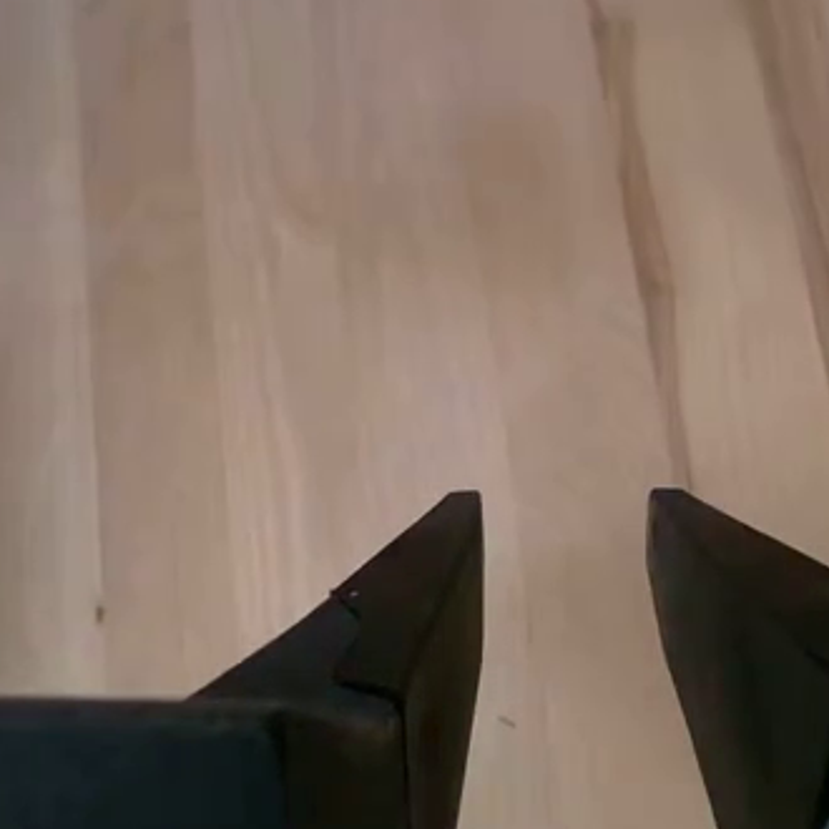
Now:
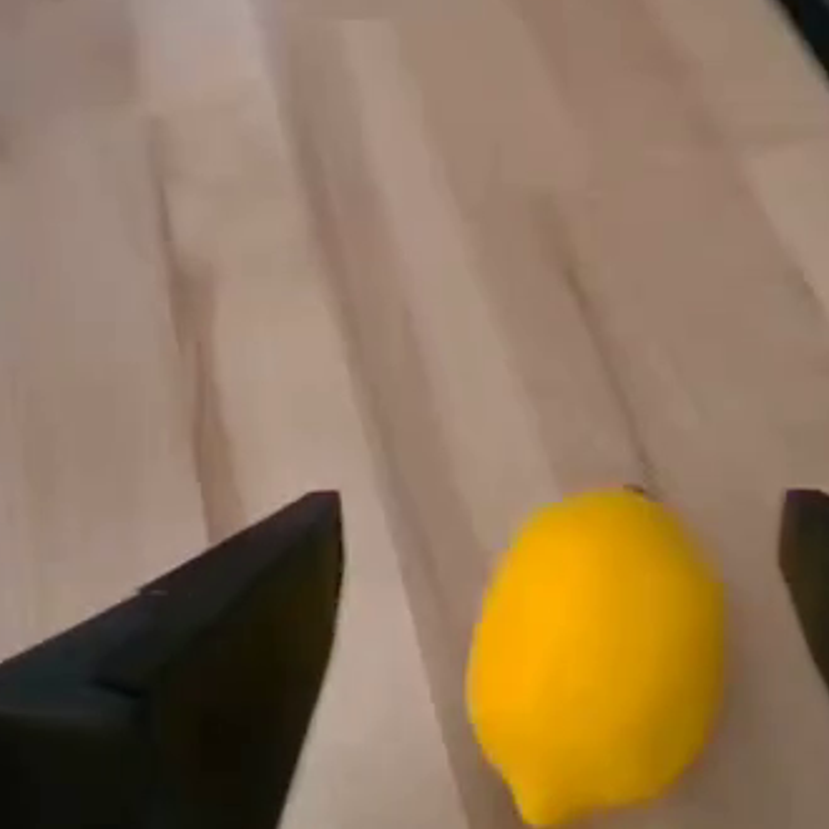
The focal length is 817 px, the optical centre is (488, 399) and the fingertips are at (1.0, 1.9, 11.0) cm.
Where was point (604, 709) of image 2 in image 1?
out of view
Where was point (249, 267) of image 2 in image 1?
[672, 19]
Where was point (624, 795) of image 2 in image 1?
out of view
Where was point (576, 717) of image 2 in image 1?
out of view
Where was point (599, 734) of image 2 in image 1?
out of view
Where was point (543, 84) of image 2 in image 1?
out of view
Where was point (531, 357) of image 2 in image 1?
out of view
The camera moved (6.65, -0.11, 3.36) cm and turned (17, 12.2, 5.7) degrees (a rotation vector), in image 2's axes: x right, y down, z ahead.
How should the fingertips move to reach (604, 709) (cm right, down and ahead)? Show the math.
Same point in image 1: out of view, so can't triangulate
Depth ≈ 15.2 cm
Right of the camera = (x − centre x) × depth ÷ focal length = (604 − 488) × 15.2 ÷ 817 = 2.2 cm
Down from the camera = (y − centre y) × depth ÷ focal length = (709 − 399) × 15.2 ÷ 817 = 5.8 cm
Offset = (right, down, depth) − fingertips = (2.2, 5.8, 15.2) − (1.0, 1.9, 11.0) = (1.2, 3.9, 4.2) cm
Would closing now pinch that exact spot? no
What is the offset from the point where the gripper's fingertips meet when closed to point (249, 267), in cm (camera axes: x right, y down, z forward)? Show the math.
Same point in image 1: (672, 19)
Lens distortion: small
Corrected for the turn = (672, 19) rotated by (-17, -12.2, -5.7) degrees = (463, 284)
Shift in x = 463 − 249 = 214 px
Pixels from centre = 463 − 488 = -25 px
Depth = (focal length × move right − pixels from centre × move ahead) ÷ shift = (817 × 6.65 − (-25) × 3.36) ÷ 214 = (5433.05 − (-84)) ÷ 214 = 5517.05 ÷ 214 = 25.8 cm
Right of the camera = (x − centre x) × depth ÷ focal length = (249 − 488) × 25.8 ÷ 817 = -7.5 cm
Down from the camera = (y − centre y) × depth ÷ focal length = (267 − 399) × 25.8 ÷ 817 = -4.2 cm
Offset = (right, down, depth) − fingertips = (-7.5, -4.2, 25.8) − (1.0, 1.9, 11.0) = (-8.5, -6.1, 14.8) cm
Would closing now pinch that exact spot? no
